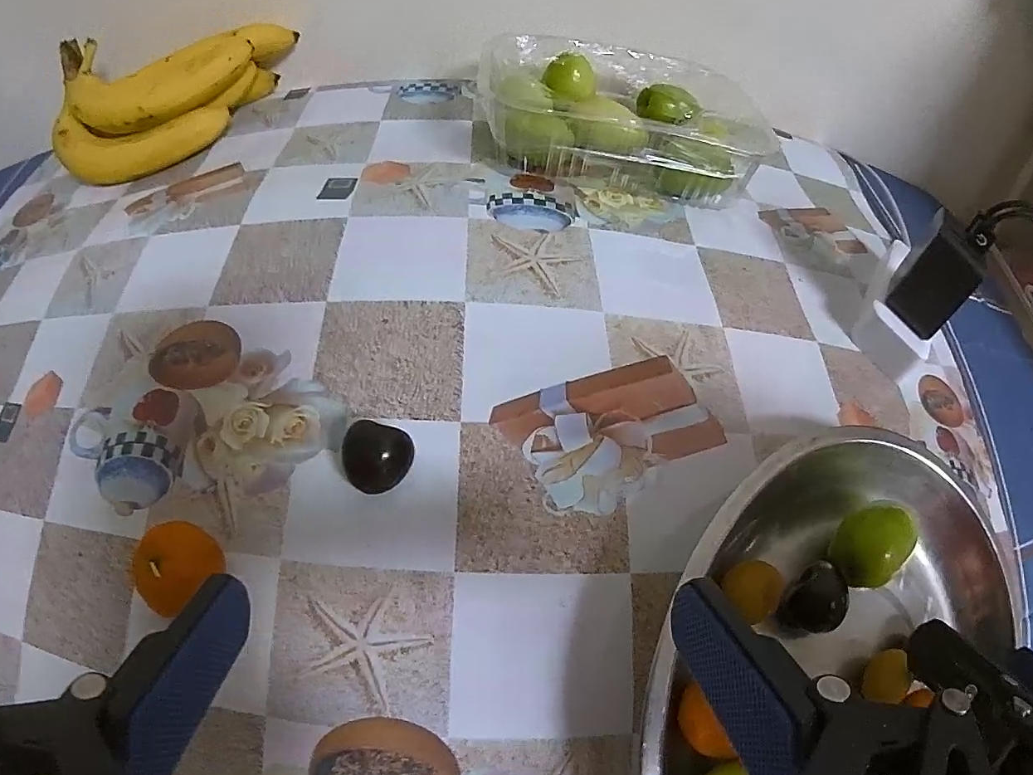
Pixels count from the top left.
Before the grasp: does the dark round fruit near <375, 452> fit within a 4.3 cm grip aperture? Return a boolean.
true
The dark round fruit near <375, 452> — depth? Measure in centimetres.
17.8 cm
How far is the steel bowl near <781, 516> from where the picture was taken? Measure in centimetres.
17.7 cm
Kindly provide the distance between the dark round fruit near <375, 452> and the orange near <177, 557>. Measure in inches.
3.2 in
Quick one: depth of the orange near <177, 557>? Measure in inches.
6.0 in
